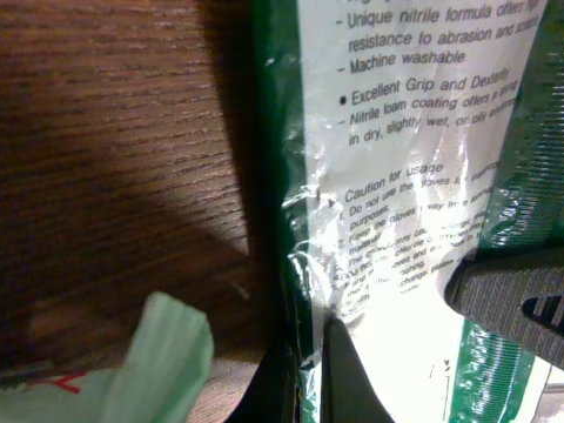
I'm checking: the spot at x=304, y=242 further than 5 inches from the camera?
no

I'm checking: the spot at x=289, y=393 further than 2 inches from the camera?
yes

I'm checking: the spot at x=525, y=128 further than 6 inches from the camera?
no

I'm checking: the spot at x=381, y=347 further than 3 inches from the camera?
yes

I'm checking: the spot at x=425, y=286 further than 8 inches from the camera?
no

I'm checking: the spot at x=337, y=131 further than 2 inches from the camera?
yes

